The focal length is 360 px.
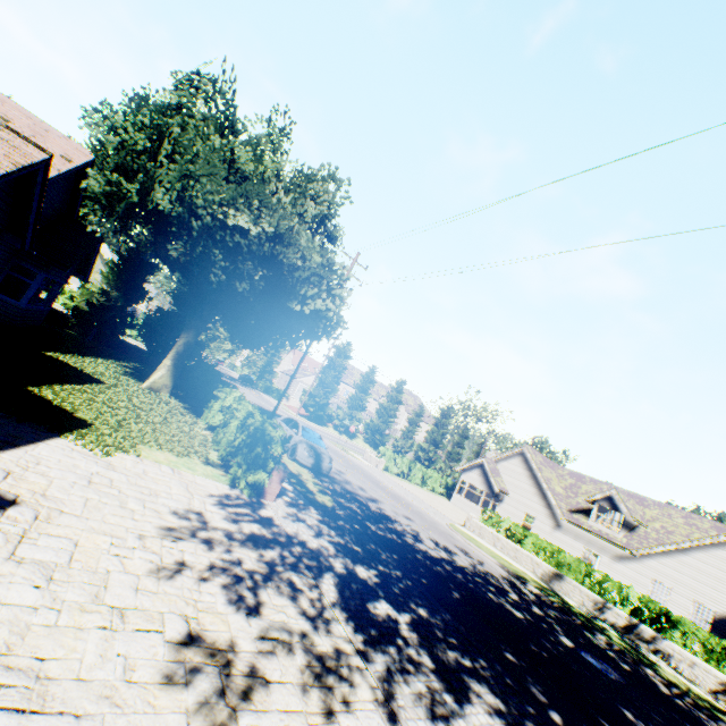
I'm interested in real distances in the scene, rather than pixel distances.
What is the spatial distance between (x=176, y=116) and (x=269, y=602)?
17059 millimetres

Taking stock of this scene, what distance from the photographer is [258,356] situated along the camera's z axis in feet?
220

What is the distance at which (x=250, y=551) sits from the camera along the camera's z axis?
21.5ft

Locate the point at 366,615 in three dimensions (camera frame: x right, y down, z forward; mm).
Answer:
(69, 4400, 6328)

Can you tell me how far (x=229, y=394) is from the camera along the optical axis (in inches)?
556

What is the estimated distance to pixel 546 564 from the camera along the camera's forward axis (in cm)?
1828

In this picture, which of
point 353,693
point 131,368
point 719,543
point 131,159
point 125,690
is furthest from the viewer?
point 719,543

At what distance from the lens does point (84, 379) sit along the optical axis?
1242 cm

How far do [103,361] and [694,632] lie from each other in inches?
1073

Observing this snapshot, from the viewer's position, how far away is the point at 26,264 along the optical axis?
14.8 metres

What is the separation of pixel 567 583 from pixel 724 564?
37.0 feet

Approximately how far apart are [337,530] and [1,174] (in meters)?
11.1

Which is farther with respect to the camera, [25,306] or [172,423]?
[25,306]

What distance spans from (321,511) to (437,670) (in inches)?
231

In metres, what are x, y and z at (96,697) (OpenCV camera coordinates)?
(-2.18, 2.74, 2.97)

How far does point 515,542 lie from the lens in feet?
67.7

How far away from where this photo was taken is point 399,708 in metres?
4.55

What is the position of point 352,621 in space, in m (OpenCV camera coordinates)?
(-0.18, 4.23, 5.95)

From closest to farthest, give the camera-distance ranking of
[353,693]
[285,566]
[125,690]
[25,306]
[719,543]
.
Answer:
[125,690]
[353,693]
[285,566]
[25,306]
[719,543]

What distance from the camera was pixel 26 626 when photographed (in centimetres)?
325

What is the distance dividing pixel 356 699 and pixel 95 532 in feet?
13.2

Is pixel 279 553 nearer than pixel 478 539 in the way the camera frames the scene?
Yes
